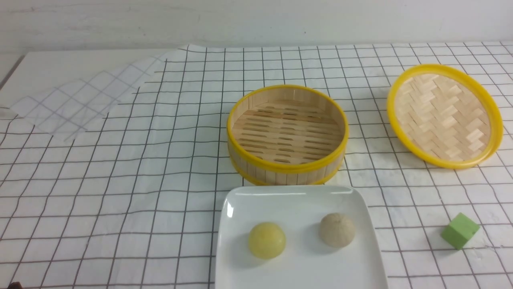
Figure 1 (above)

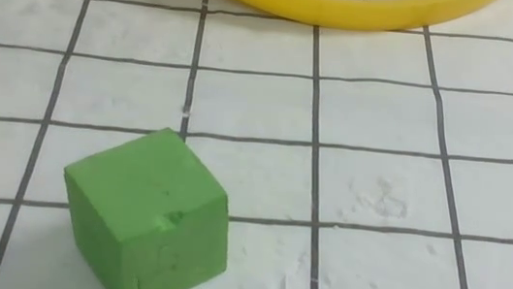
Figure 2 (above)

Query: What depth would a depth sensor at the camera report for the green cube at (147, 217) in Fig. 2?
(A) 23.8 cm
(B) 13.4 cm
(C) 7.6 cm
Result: (A) 23.8 cm
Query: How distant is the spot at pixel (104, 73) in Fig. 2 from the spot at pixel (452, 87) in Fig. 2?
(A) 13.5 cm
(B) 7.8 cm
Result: (A) 13.5 cm
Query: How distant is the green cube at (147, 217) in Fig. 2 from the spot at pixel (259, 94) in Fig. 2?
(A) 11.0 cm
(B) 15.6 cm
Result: (A) 11.0 cm
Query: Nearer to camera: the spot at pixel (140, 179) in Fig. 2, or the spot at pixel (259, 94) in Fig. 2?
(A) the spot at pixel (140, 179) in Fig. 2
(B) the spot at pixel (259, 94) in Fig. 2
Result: (A) the spot at pixel (140, 179) in Fig. 2
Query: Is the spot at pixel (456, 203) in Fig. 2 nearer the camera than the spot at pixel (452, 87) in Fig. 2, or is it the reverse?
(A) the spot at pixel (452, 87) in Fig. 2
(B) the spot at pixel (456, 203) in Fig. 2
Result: (B) the spot at pixel (456, 203) in Fig. 2
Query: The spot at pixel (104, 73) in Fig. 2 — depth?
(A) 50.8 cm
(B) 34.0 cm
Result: (B) 34.0 cm
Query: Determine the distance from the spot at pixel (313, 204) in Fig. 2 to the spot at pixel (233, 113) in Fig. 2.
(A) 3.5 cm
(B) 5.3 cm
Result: (B) 5.3 cm
